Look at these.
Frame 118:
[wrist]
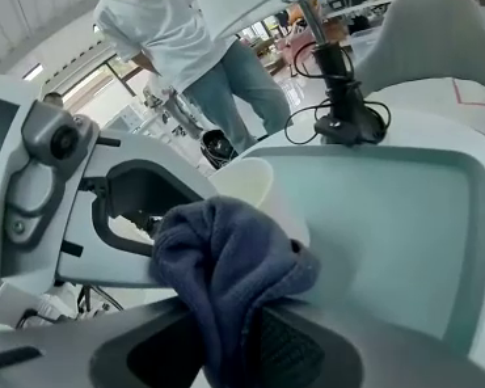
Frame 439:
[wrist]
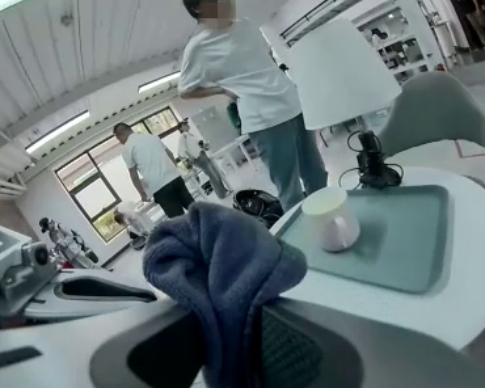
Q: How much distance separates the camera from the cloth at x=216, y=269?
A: I'd say 3.6 inches.
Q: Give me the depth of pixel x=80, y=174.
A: The camera is 136.1 inches from pixel x=80, y=174.
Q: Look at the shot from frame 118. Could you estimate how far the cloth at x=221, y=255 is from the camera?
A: That's 3.6 inches.
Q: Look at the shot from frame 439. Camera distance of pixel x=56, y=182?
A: Looks like 123.0 inches.
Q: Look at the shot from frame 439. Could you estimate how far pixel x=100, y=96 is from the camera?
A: Approximately 104.9 inches.
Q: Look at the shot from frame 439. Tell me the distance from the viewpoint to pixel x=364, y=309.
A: It's roughly 8.8 inches from the lens.
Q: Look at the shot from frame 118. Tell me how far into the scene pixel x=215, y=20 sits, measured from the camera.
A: Depth: 6.0 inches.
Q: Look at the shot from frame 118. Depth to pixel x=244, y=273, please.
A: Approximately 3.5 inches.
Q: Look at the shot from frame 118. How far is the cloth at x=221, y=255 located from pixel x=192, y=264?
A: They're about 0.6 inches apart.
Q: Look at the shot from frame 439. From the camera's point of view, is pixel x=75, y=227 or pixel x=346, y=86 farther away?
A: I'd go with pixel x=75, y=227.
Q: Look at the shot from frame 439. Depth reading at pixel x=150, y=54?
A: Its depth is about 106.1 inches.
